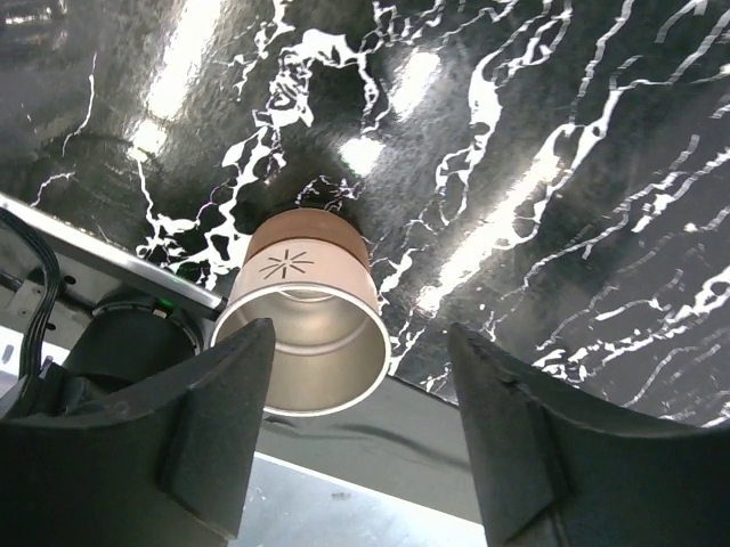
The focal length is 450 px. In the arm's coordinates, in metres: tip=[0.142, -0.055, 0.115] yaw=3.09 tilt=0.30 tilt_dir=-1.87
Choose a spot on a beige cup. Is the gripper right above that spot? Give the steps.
Beige cup: at (302, 278)
Where the gripper would land: (348, 201)
Gap right in the image ≈ -0.021 m
Gap up in the image ≈ 0.001 m
Image right, in the arm's axes = (cos(yaw), sin(yaw)) = (cos(3.09), sin(3.09)) = (-0.999, 0.052)
Image up, in the arm's axes = (-sin(yaw), cos(yaw)) = (-0.052, -0.999)
Move = gap right · image right + gap up · image up = -0.021 · (-0.999, 0.052) + 0.001 · (-0.052, -0.999) = (0.021, -0.002) m
New position = tip + move = (0.142, -0.055) + (0.021, -0.002) = (0.163, -0.057) m
Length of the move = √(0.021² + (-0.002)²) = 0.021 m
Lined up (within 0.02 m)? 0.021 ≥ 0.02, so no
